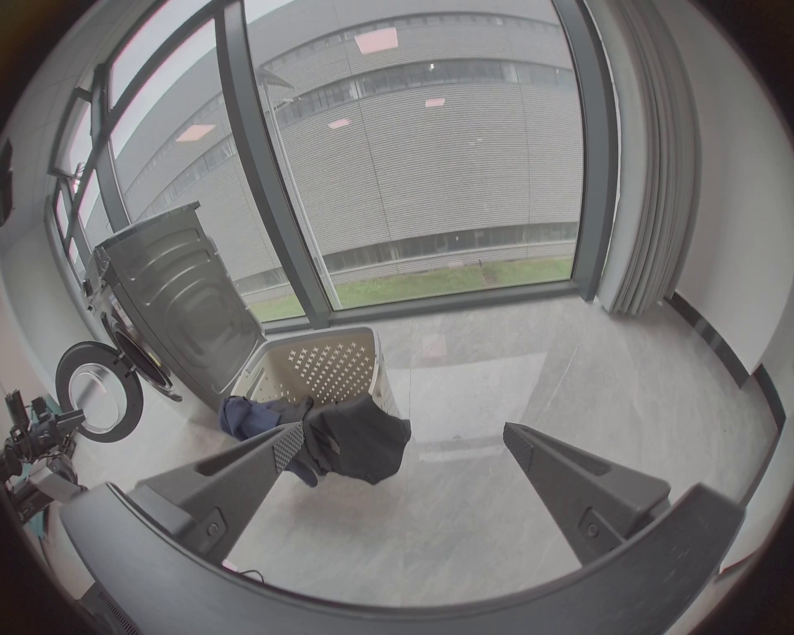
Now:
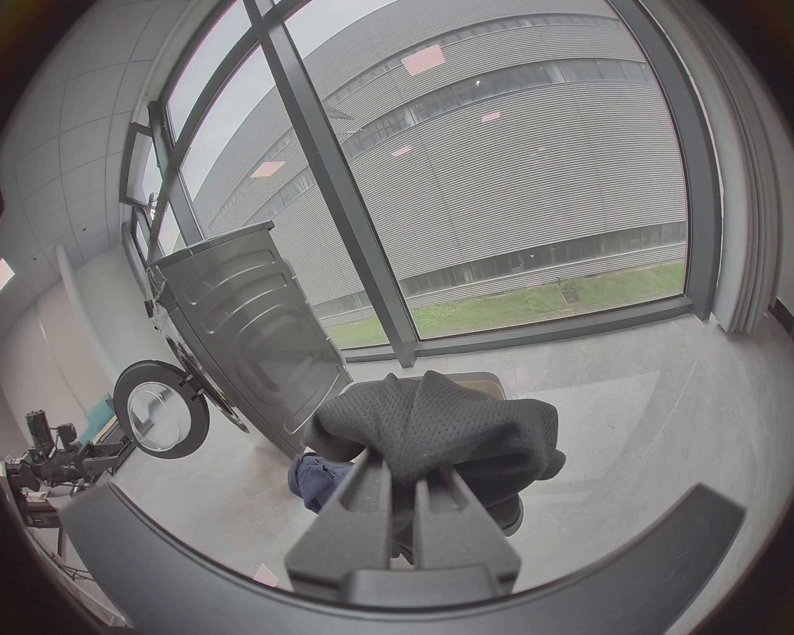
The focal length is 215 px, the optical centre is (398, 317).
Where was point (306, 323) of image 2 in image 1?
[228, 294]
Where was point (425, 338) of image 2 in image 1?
[338, 309]
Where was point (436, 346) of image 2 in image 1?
[347, 315]
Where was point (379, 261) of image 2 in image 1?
[296, 238]
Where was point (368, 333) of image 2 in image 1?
[287, 305]
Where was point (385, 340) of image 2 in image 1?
[301, 312]
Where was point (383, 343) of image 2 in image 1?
[300, 315]
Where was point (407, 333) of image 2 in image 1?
[320, 305]
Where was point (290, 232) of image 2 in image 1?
[212, 200]
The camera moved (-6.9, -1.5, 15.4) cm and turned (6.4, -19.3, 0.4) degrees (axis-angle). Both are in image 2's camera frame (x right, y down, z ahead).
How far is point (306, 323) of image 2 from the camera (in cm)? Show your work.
Match in image 1: (228, 294)
Lens distortion: too large to triangulate
Estimated depth ≈ 70.5 cm
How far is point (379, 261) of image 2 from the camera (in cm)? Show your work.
Match in image 1: (296, 238)
Lens distortion: too large to triangulate
Estimated depth ≈ 94.3 cm
